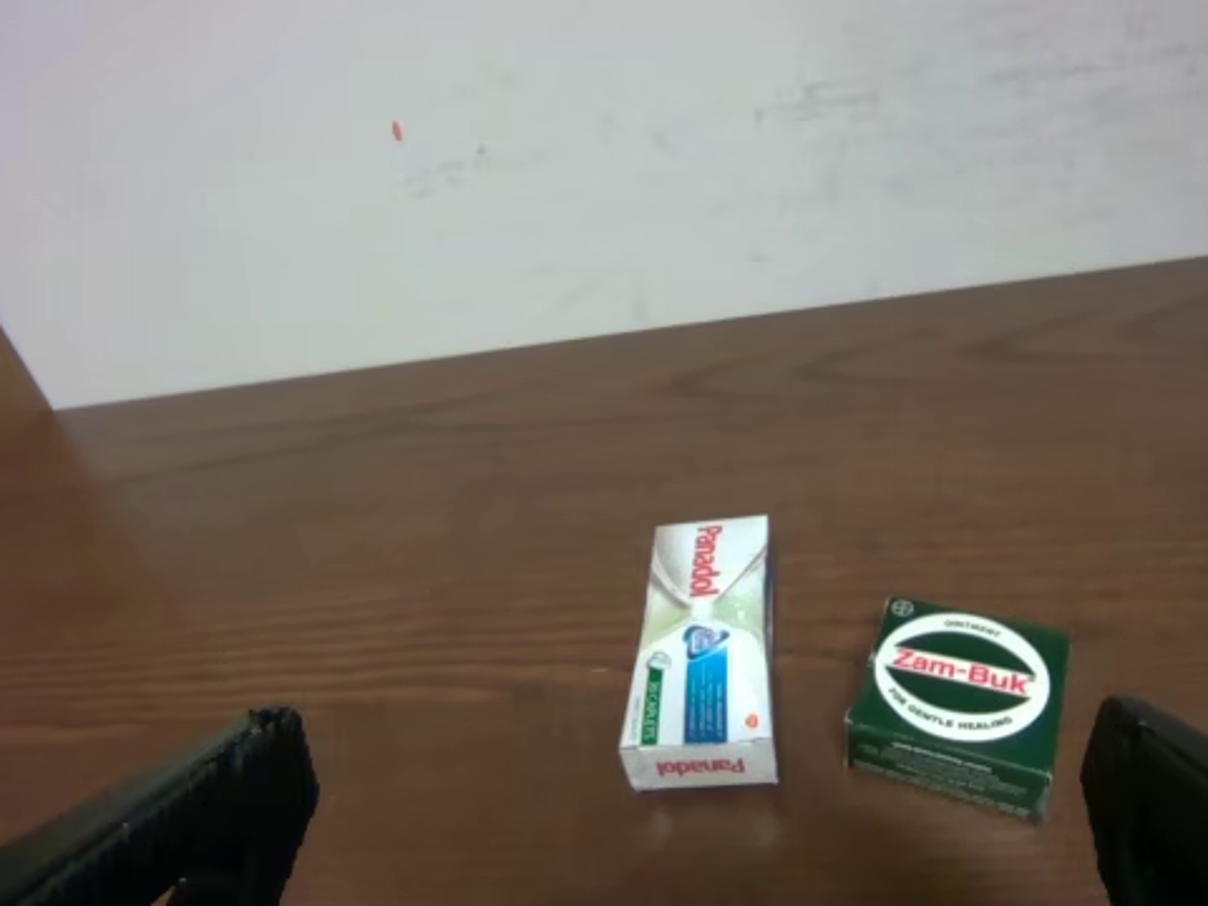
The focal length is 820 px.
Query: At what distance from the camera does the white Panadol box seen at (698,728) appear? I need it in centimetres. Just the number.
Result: 26.8
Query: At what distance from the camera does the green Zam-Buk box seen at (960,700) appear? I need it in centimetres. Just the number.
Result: 26.3
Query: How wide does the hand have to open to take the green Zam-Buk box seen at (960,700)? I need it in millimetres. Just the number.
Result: 61
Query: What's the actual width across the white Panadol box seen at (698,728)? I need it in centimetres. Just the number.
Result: 4.7
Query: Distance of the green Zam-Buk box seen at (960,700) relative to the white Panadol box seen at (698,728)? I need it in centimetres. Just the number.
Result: 8.5
